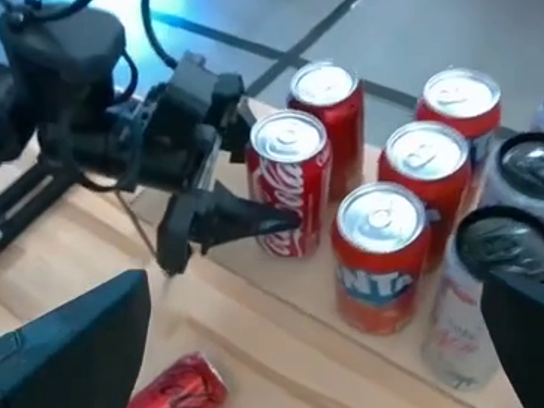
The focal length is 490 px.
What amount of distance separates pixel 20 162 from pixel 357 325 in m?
0.660

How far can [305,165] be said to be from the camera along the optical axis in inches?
13.70

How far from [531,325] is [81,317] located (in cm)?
8.0

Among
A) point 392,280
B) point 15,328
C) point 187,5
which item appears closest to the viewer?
point 392,280

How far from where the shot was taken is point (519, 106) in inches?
72.62

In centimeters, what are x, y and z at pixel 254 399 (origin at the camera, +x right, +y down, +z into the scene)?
(-1.8, 20.9, 51.8)

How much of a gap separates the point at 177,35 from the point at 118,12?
0.438m

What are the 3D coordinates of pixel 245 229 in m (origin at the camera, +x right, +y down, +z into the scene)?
(-0.020, 0.020, 0.375)

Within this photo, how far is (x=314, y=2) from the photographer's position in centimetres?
249.3

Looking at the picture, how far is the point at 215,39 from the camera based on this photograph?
2.413 metres

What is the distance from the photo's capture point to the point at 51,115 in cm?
35.0

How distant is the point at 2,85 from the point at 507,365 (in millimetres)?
394

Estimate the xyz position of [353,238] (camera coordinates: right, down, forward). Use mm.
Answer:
(52, 22, 308)

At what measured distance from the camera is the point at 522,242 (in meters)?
0.251

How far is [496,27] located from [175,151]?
2216mm

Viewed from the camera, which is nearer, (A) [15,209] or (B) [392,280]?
(B) [392,280]

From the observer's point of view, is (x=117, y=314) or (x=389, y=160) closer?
(x=117, y=314)

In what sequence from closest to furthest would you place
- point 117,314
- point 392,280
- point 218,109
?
point 117,314
point 392,280
point 218,109

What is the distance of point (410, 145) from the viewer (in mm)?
347

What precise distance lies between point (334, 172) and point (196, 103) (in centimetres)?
13.6

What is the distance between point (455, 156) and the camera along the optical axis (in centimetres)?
33.6

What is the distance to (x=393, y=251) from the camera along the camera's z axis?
298 millimetres
